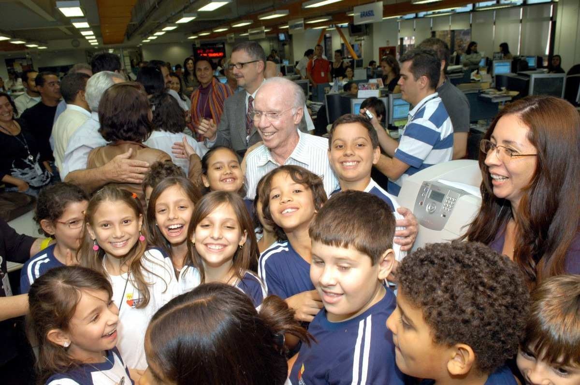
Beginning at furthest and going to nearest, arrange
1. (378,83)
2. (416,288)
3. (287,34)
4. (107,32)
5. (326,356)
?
(287,34)
(107,32)
(378,83)
(326,356)
(416,288)

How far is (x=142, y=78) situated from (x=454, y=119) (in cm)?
245

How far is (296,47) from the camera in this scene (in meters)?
20.3

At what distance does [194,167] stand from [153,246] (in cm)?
72

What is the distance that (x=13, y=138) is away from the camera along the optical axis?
376cm

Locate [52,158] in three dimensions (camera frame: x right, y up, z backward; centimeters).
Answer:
(-260, 37, -466)

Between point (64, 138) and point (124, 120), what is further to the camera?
point (64, 138)

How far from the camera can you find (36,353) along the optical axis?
4.92ft

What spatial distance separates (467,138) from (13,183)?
3.77 m

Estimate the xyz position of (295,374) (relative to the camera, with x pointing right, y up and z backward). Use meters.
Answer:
(0.02, -0.60, -1.41)

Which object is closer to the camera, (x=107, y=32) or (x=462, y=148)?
(x=462, y=148)

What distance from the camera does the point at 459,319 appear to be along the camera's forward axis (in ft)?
3.27

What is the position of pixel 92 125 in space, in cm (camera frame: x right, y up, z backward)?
(-119, 40, -258)

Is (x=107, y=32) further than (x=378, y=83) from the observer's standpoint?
Yes

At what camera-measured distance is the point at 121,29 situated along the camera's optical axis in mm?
12961

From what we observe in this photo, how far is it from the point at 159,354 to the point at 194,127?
3.59 m

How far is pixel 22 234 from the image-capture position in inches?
89.0

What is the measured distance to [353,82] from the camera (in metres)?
6.89

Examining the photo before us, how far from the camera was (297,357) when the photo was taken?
1.47 meters

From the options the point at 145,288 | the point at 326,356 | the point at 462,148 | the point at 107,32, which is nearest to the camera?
the point at 326,356

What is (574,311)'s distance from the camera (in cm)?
105

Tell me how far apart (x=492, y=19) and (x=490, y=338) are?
20257mm

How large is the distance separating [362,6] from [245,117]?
6.36 meters
